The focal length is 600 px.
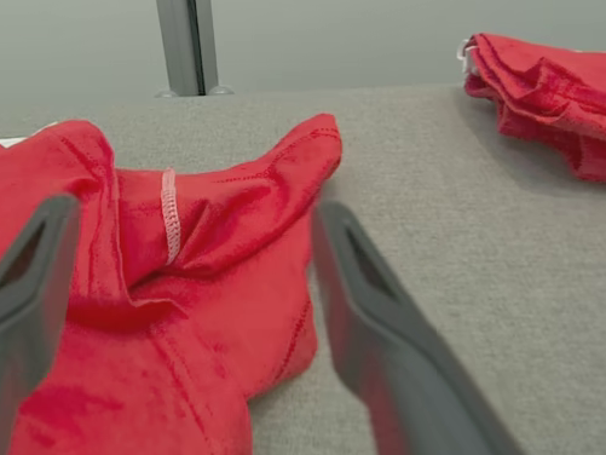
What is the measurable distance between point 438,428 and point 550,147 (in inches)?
11.96

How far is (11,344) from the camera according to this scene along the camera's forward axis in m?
0.073

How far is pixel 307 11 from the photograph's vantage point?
2.189 ft

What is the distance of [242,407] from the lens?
185mm

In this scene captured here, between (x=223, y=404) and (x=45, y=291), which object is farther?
(x=223, y=404)

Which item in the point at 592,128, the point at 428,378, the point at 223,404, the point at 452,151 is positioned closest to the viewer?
the point at 428,378

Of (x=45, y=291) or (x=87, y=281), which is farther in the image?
(x=87, y=281)

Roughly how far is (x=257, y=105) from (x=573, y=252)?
0.736ft

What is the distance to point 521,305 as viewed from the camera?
251mm

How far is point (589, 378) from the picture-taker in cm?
22.6

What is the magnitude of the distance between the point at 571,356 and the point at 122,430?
0.160 metres

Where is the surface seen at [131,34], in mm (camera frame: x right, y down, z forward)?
(-205, -232, 671)

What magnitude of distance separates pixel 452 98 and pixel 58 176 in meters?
0.276

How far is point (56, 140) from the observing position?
9.37 inches

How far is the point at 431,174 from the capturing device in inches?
12.74

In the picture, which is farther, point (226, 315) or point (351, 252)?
point (226, 315)

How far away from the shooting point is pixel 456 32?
68.7cm

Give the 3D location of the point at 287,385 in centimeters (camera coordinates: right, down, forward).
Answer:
(-0.7, 5.6, 21.6)

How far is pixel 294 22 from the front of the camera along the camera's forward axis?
0.674 meters

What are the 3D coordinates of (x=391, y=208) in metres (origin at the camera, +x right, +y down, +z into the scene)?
(0.041, -0.010, 0.299)

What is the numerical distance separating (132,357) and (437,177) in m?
0.188

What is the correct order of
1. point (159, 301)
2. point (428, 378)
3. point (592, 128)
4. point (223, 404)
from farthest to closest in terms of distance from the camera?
point (592, 128), point (159, 301), point (223, 404), point (428, 378)

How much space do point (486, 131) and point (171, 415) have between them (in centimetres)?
25.9
